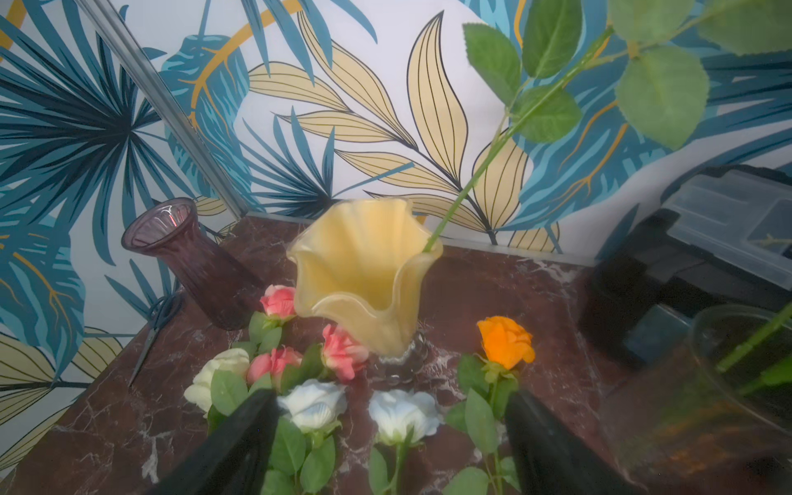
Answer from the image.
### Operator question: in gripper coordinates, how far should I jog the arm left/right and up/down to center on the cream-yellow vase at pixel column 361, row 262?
left 3.6 cm, down 8.1 cm

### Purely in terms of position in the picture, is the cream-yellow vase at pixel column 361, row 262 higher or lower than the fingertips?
higher

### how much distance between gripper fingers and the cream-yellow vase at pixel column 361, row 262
~24.5 cm

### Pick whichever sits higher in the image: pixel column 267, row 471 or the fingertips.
the fingertips

